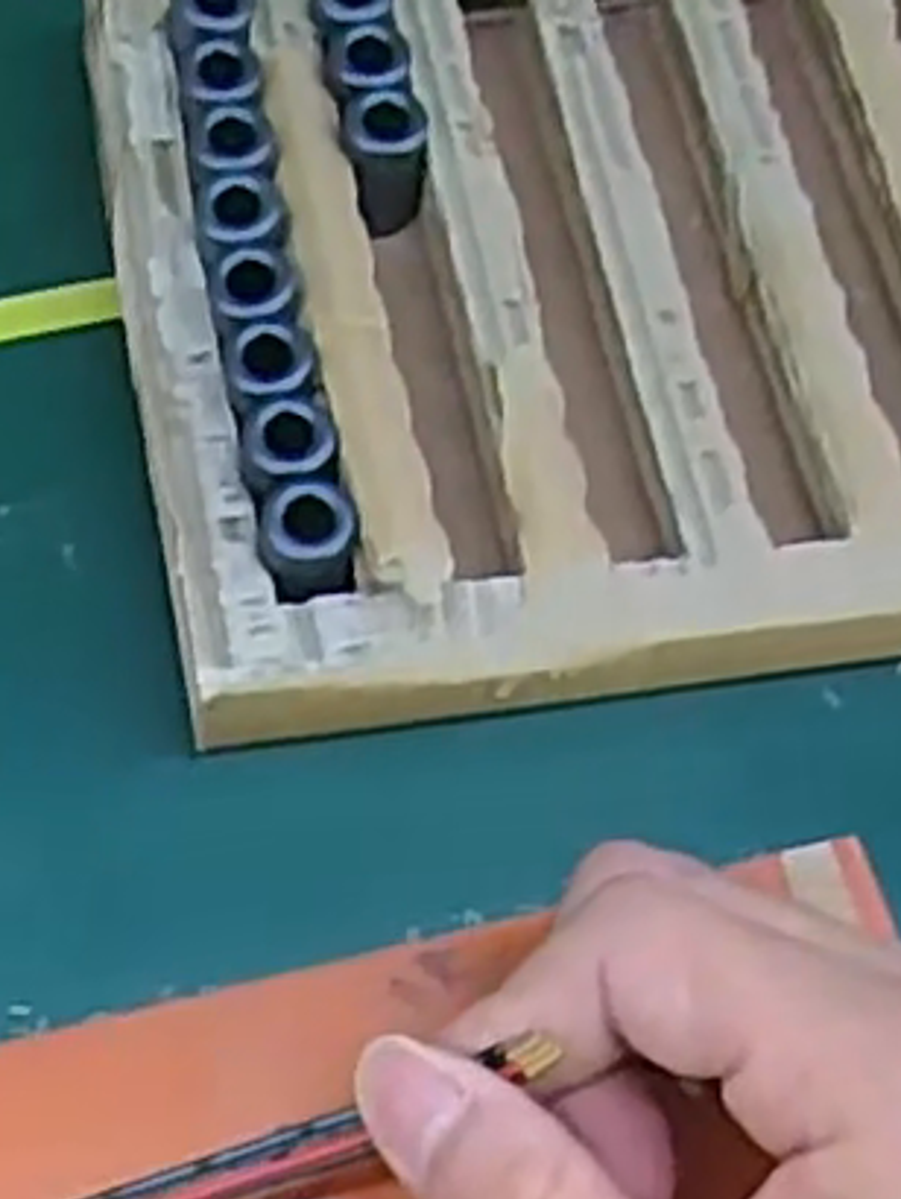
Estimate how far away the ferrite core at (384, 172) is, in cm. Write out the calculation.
Opposite edges: (363, 92), (402, 230)
Physical span ≈ 3.0 cm
Span in pixels = √((402 - 363)² + (230 - 92)²) = 143 px
Focal length ≈ 1830 px
Distance = focal length × physical span / span in pixels = 1830 × 3.0 / 143 = 38.4 cm
